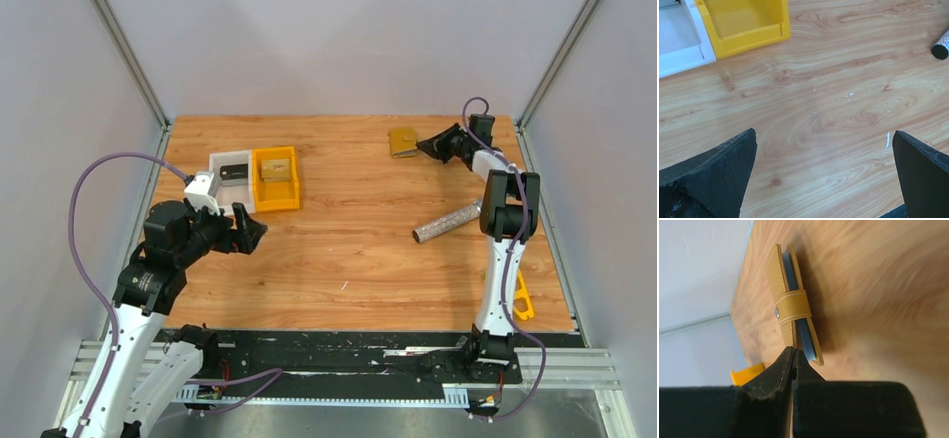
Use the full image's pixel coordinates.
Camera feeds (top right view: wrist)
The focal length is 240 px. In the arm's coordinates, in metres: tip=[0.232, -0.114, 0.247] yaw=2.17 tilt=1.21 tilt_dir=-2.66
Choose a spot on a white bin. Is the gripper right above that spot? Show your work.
White bin: at (664, 66)
Where the gripper would land: (778, 162)
Gap right in the picture ≈ -0.163 m
Gap up in the picture ≈ 0.115 m
Picture right, in the arm's axes = (cos(yaw), sin(yaw)) = (cos(2.17), sin(2.17)) = (-0.564, 0.826)
Picture up, in the arm's axes = (-sin(yaw), cos(yaw)) = (-0.826, -0.564)
Move = gap right · picture right + gap up · picture up = -0.163 · (-0.564, 0.826) + 0.115 · (-0.826, -0.564) = (-0.003, -0.199) m
Target = tip + move = (0.232, -0.114) + (-0.003, -0.199) = (0.229, -0.313) m
Distance to move = √((-0.003)² + (-0.199)²) = 0.199 m
Lined up (within 0.02 m)? 0.199 ≥ 0.02, so no
